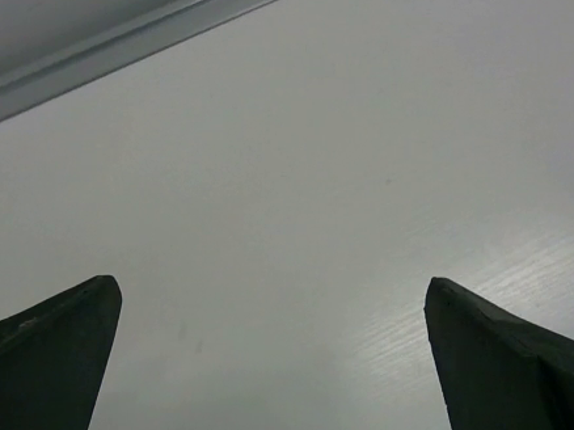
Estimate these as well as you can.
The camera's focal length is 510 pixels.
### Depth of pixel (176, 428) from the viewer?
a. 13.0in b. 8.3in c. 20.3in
a.

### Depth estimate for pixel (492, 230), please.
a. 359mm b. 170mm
a.

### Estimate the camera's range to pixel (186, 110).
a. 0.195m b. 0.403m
b.

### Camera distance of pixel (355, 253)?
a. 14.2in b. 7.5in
a.

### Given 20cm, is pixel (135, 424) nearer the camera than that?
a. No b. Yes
a.

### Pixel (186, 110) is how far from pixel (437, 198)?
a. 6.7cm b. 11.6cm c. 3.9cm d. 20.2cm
d.

